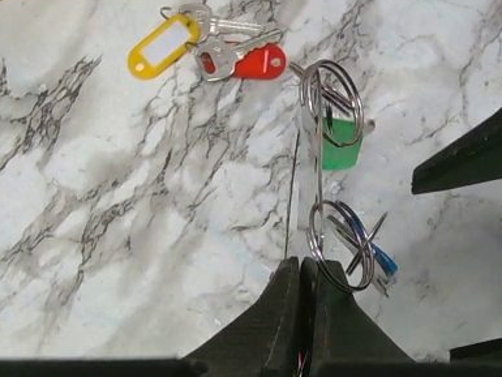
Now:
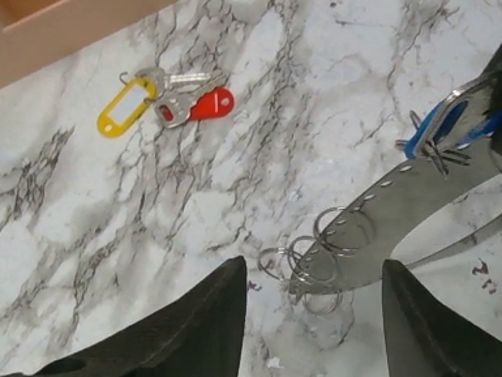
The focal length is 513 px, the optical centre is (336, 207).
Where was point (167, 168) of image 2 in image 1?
[200, 128]
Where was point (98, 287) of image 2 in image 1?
[108, 247]
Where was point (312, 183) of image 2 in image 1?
[357, 176]
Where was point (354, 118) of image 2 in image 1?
[416, 110]
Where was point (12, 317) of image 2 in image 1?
[11, 262]
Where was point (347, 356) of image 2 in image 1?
hidden
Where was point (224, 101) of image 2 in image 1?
[275, 61]
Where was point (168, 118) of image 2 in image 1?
[209, 69]
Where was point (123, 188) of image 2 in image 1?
[148, 140]
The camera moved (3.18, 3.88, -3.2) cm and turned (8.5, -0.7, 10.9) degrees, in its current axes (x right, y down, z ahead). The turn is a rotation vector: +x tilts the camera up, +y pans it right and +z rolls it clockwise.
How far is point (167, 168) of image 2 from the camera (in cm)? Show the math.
In image 1: (200, 128)
Lens distortion: small
Corrected for the turn = (200, 128) rotated by (-8.5, 0.7, -10.9) degrees = (203, 231)
Disparity in y = 231 - 168 = 63 px
Pixels from centre = 231 - 207 = 24 px
Depth = (focal length * move down - pixels from centre * move ahead) / disparity = (513 * 3.88 - 24 * (-3.2)) / 63 = (1990.44 - (-76.8)) / 63 = 2067.24 / 63 = 32.8 cm
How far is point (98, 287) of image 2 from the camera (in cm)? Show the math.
In image 1: (108, 247)
Lens distortion: small
Corrected for the turn = (108, 247) rotated by (-8.5, 0.7, -10.9) degrees = (128, 368)
Disparity in y = 368 - 287 = 81 px
Pixels from centre = 368 - 207 = 161 px
Depth = (focal length * move down - pixels from centre * move ahead) / disparity = (513 * 3.88 - 161 * (-3.2)) / 81 = (1990.44 - (-515.2)) / 81 = 2505.64 / 81 = 30.9 cm
